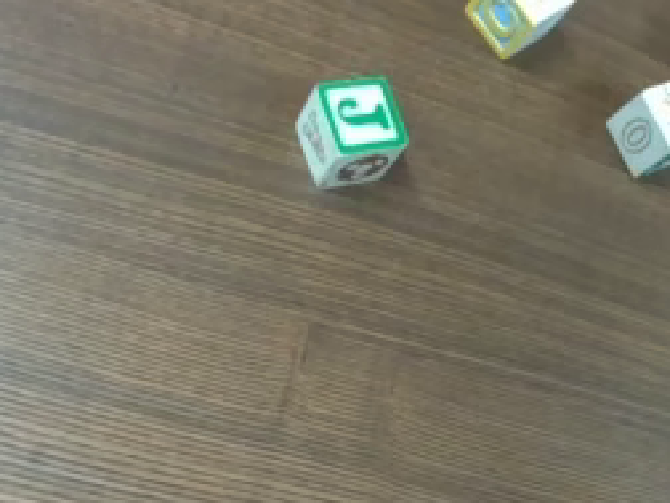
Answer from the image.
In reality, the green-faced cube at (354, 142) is 4.1 cm wide.
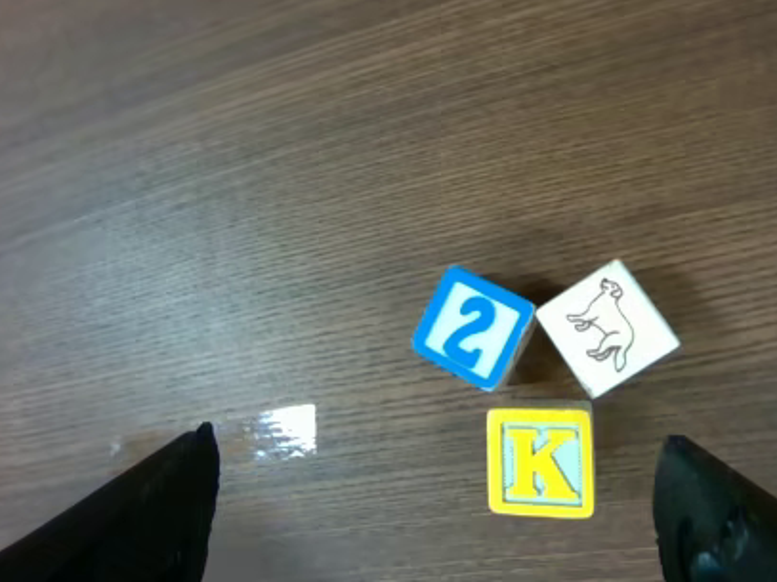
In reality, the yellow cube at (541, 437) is 2.8 cm wide.
